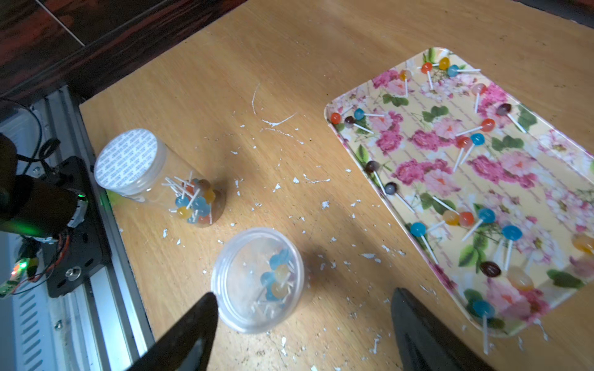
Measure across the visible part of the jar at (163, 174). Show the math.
True size ~ 4.8 cm
Edge pixels: (151, 204), (173, 152)
Size in pixels = sqrt((173 - 151)**2 + (204 - 152)**2) = 56 px
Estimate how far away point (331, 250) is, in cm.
23.4
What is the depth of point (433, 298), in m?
0.203
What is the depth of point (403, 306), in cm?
9.0
